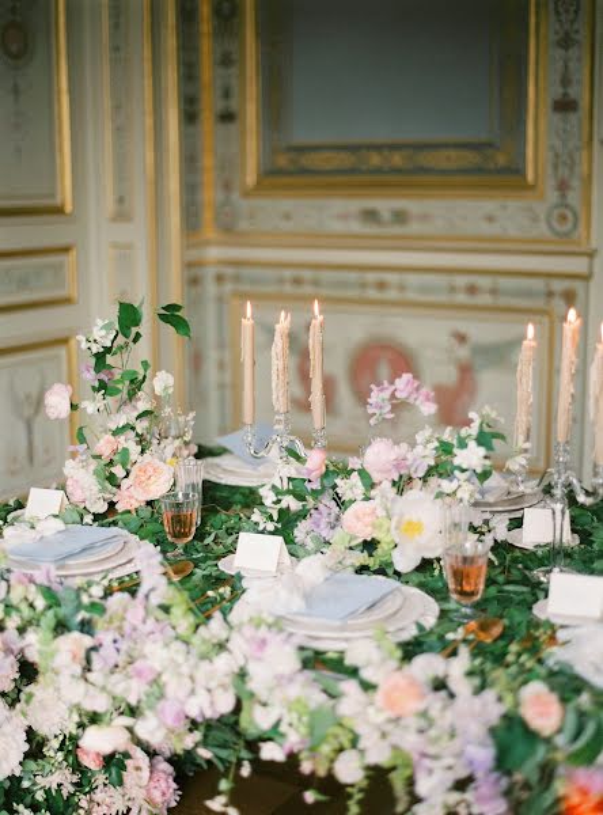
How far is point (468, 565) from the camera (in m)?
1.720
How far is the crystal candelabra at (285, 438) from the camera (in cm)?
228.9
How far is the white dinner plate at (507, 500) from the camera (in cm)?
232.4
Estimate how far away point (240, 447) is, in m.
2.695
